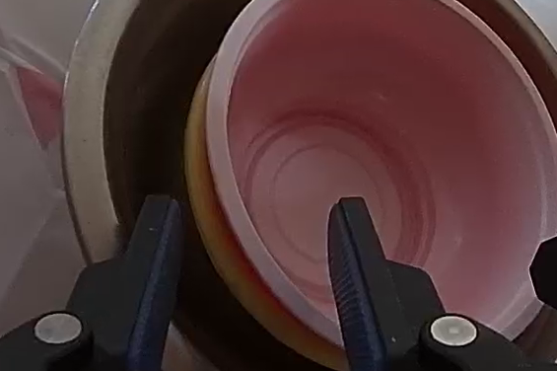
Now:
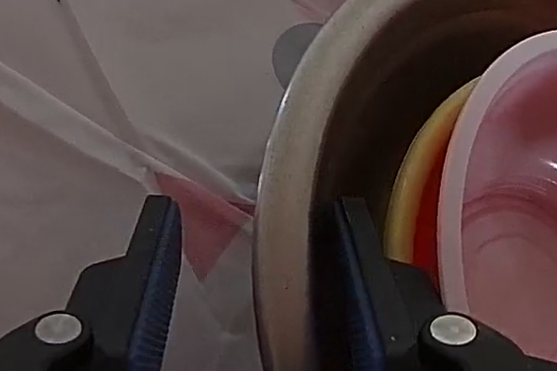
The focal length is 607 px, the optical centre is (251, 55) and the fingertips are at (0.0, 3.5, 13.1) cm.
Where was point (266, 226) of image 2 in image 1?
[70, 99]
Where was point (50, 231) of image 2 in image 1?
out of view
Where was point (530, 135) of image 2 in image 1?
[333, 60]
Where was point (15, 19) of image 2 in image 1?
out of view
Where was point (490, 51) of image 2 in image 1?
out of view
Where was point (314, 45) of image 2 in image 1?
out of view
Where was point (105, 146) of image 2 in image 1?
out of view
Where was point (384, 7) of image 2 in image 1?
out of view
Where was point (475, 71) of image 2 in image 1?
out of view
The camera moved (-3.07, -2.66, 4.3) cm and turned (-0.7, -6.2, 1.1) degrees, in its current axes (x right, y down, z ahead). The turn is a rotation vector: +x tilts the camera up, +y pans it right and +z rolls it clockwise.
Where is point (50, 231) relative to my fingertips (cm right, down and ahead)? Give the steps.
In image 1: out of view, so can't triangulate
Depth ≈ 13.3 cm
Right of the camera ≈ -4.7 cm
Down from the camera ≈ 4.1 cm
From the fingertips = (right, down, depth) − fingertips = (-4.7, 4.1, 13.3) − (0.0, 3.5, 13.1) = (-4.7, 0.6, 0.2) cm
Is that point where the fingertips would close? maybe
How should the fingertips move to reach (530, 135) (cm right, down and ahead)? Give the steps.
In image 1: (333, 60)
Lens distortion: too large to triangulate
Depth ≈ 15.0 cm
Right of the camera ≈ 7.5 cm
Down from the camera ≈ 2.2 cm
From the fingertips = (right, down, depth) − fingertips = (7.5, 2.2, 15.0) − (0.0, 3.5, 13.1) = (7.5, -1.3, 1.9) cm
Is that point where the fingertips would close? no
